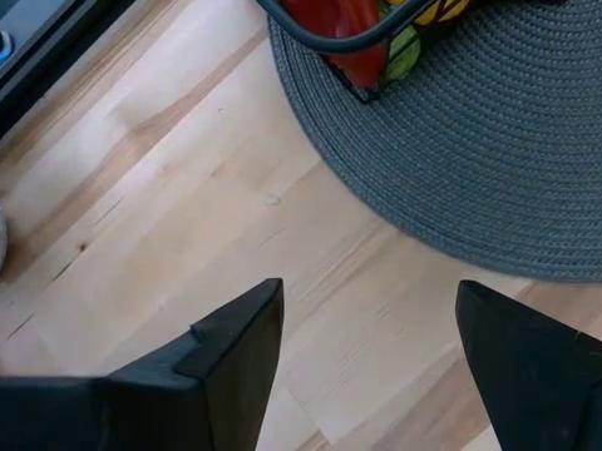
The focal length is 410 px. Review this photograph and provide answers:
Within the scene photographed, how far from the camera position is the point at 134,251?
0.28 meters

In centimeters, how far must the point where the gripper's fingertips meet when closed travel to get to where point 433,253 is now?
13.1

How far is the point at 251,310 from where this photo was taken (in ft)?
0.28

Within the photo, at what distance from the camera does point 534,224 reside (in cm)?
21.2

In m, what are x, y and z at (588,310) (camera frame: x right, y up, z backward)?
(0.154, -0.045, -0.201)

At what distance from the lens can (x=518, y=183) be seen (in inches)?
8.52

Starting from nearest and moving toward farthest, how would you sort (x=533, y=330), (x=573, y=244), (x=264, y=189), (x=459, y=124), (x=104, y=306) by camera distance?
(x=533, y=330), (x=573, y=244), (x=459, y=124), (x=264, y=189), (x=104, y=306)

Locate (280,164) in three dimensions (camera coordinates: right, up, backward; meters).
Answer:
(-0.012, 0.038, -0.259)

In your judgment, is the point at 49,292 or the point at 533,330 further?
the point at 49,292

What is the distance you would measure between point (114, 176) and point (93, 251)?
0.05 m

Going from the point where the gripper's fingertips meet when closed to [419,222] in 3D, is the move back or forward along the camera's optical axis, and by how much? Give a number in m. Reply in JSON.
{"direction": "forward", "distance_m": 0.123}

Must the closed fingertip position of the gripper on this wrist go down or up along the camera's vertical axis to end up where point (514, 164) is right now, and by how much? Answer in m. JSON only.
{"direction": "up", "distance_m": 0.054}

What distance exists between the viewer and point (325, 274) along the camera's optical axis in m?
0.24

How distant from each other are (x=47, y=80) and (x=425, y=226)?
28.8 centimetres

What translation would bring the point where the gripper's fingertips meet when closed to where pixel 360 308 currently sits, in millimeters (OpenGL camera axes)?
(14, -29, -129)

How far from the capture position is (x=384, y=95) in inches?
9.56

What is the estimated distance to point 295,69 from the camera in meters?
0.26

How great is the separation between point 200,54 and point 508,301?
0.26 meters

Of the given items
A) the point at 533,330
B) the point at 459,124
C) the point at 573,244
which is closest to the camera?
the point at 533,330

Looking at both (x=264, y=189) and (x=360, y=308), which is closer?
(x=360, y=308)

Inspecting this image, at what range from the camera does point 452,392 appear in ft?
0.71

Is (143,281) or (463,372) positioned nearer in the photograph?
(463,372)

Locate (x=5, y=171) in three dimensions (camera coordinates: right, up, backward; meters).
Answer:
(-0.217, 0.040, -0.321)

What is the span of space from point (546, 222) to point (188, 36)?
259mm

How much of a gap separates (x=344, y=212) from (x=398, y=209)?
0.106 ft

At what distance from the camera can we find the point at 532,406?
0.225 feet

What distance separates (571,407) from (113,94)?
1.055ft
